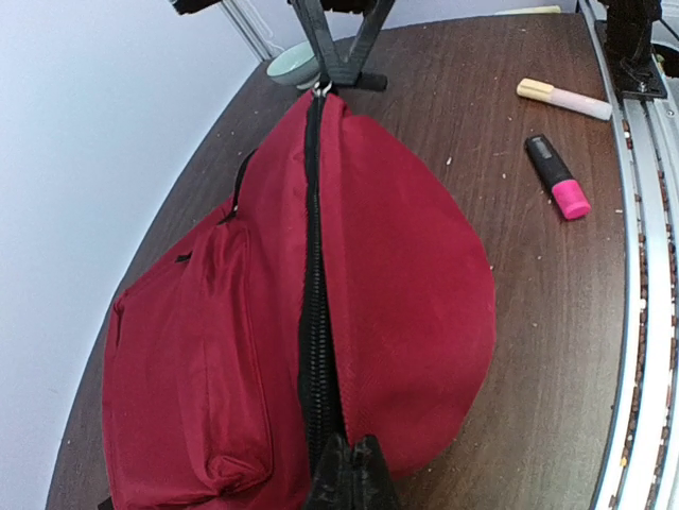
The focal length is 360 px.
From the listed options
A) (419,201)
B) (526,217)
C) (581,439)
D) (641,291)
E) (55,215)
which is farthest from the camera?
(55,215)

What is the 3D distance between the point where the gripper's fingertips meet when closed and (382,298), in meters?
0.058

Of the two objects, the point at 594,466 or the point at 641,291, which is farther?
the point at 641,291

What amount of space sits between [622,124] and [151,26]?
2.655 ft

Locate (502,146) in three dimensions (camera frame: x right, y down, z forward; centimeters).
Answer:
(16.7, -13.0, 34.9)

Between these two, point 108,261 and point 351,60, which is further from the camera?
point 108,261

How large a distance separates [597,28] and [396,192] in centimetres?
52.3

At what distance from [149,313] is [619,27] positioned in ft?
2.113

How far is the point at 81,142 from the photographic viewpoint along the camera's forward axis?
47.7 cm

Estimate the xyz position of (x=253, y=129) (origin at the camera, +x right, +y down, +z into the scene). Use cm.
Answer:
(-17.2, -24.7, 59.8)

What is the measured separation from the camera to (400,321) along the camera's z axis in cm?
13.4

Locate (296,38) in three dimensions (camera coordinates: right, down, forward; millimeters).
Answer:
(-126, -551, 742)

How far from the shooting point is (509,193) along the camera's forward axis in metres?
0.319

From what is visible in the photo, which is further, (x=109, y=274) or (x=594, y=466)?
(x=109, y=274)

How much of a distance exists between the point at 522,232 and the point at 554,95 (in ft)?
0.617

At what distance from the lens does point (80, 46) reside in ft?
1.402

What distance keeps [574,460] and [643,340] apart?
0.351 feet

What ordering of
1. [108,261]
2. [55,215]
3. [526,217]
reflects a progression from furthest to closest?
[108,261]
[55,215]
[526,217]

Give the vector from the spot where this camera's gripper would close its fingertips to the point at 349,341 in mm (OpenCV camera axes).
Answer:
(-1, -30, 15)

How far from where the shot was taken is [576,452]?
0.196m

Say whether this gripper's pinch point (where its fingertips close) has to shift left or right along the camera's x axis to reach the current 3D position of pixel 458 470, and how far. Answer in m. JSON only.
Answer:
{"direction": "right", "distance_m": 0.081}

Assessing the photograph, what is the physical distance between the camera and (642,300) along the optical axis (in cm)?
22.1

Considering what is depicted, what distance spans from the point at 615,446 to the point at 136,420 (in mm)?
397

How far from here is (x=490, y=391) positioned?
9.68 inches

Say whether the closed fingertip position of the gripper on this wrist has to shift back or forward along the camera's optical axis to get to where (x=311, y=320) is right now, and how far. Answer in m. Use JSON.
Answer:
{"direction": "forward", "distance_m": 0.020}

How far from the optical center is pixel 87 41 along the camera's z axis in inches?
17.16

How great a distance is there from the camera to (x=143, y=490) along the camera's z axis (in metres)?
0.225
